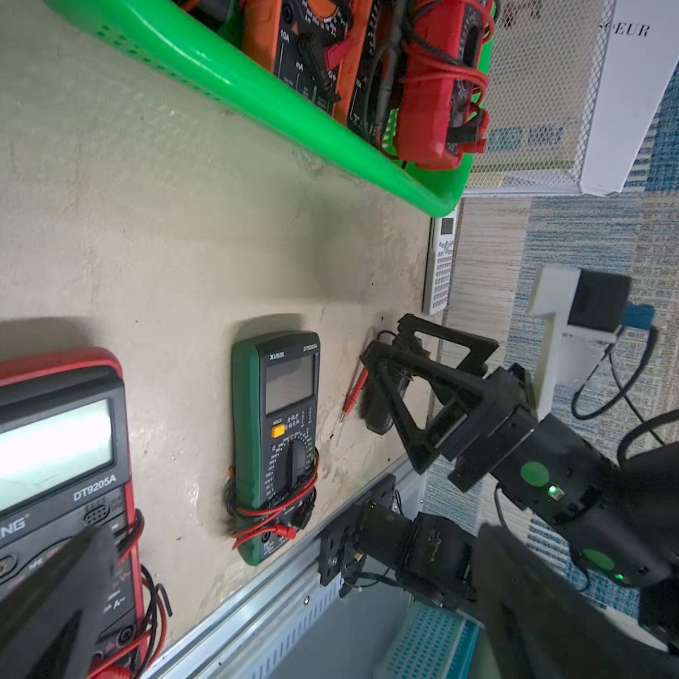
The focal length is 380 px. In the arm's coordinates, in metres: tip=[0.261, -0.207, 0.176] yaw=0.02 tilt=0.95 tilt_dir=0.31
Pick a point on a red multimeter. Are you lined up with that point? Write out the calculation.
Red multimeter: at (7, 471)
Where the gripper would land if it went straight down: (70, 410)
Error right in the image ~ -0.025 m
Error up in the image ~ -0.015 m
Image right, in the arm's axes = (cos(yaw), sin(yaw)) = (cos(0.02), sin(0.02)) = (1.000, 0.020)
Image up, in the arm's axes = (-sin(yaw), cos(yaw)) = (-0.020, 1.000)
Move = error right * image right + error up * image up = -0.025 * (1.000, 0.020) + (-0.015) * (-0.020, 1.000) = (-0.025, -0.015) m
Target = tip + move = (0.261, -0.207) + (-0.025, -0.015) = (0.236, -0.222) m
Distance to move = sqrt((-0.025)**2 + (-0.015)**2) = 0.029 m
Lined up (within 0.02 m)? 0.029 >= 0.02, so no
